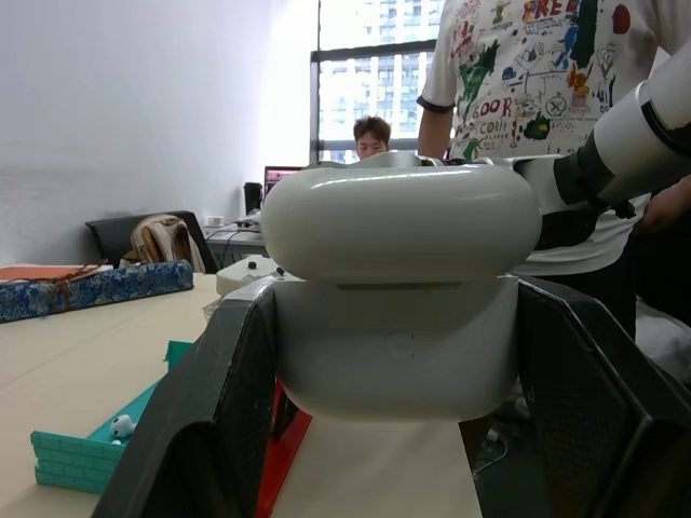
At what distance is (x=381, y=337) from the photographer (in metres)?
0.088

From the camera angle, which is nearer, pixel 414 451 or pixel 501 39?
pixel 414 451

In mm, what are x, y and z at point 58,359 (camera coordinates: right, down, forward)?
(-297, 104, 443)

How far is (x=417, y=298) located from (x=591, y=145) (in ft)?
0.933

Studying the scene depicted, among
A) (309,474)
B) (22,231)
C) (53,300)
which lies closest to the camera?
(309,474)

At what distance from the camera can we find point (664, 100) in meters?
0.247

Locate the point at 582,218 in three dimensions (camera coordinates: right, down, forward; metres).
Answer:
(0.184, -0.032, 0.321)

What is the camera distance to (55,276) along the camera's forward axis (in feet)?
2.238

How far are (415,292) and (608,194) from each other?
284mm

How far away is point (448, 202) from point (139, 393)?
38.2 centimetres

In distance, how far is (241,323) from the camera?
0.248 ft

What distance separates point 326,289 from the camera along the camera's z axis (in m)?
0.089

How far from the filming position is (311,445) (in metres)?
0.306

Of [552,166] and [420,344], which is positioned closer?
[420,344]

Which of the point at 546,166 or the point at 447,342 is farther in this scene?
the point at 546,166

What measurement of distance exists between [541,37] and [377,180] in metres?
0.753

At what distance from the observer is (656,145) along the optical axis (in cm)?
25.9

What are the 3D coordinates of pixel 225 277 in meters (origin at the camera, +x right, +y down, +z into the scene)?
(-0.074, 0.011, 0.270)

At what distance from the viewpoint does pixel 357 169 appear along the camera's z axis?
8.0 centimetres

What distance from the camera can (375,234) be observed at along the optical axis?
74 millimetres

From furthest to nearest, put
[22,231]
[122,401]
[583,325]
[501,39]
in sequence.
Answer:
[22,231]
[501,39]
[122,401]
[583,325]

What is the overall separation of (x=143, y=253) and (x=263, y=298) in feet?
3.575

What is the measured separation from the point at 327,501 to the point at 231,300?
0.217m
